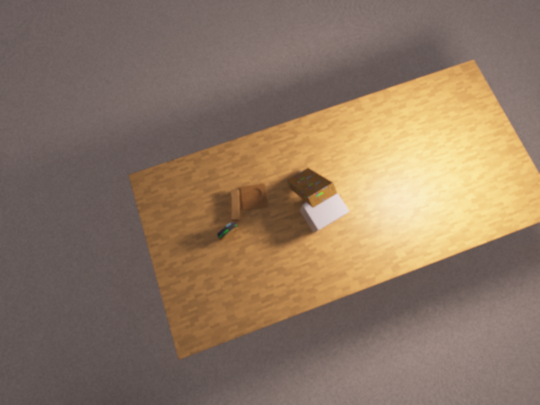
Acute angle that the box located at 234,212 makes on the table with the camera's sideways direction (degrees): 88
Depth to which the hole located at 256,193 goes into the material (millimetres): 7
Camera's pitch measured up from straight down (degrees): 12
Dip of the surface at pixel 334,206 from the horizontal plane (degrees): 0
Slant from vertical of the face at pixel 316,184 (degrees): 38
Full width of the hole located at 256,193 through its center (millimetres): 43
